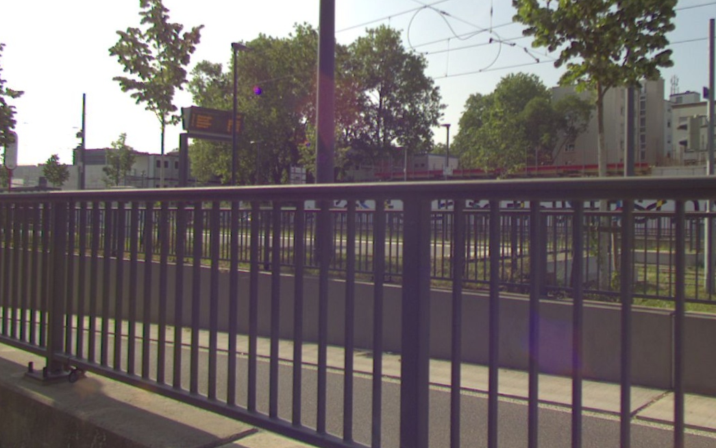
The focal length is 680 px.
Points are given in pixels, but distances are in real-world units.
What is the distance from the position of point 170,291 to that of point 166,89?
15.6ft

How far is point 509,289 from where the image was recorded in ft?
30.4

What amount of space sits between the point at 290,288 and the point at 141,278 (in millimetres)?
4180

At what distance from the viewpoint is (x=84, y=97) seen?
165ft

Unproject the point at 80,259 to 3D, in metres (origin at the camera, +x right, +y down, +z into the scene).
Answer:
(-6.04, 0.75, 14.91)

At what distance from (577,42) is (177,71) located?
10273 mm

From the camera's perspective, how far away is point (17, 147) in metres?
25.0

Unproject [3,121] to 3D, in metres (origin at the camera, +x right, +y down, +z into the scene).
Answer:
(-11.45, -3.19, 21.89)

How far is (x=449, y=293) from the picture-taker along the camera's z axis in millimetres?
8486

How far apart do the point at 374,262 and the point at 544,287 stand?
4130 mm

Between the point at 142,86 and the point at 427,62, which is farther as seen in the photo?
the point at 427,62

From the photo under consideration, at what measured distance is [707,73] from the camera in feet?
37.6

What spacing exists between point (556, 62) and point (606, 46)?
756mm

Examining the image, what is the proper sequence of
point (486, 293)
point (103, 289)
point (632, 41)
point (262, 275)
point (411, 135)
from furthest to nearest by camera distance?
point (411, 135) → point (103, 289) → point (262, 275) → point (632, 41) → point (486, 293)

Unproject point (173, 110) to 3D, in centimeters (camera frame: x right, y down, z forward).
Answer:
(-438, -261, 1608)

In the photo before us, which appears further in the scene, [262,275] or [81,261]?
[81,261]

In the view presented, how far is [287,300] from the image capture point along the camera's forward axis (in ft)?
34.9

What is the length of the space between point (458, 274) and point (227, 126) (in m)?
9.67

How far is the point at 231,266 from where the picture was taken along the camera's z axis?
1225cm

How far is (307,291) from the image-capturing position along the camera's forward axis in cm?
1030

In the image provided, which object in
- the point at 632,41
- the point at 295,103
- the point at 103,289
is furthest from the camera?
the point at 295,103

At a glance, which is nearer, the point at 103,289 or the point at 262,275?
the point at 262,275

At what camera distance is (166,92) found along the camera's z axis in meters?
16.4
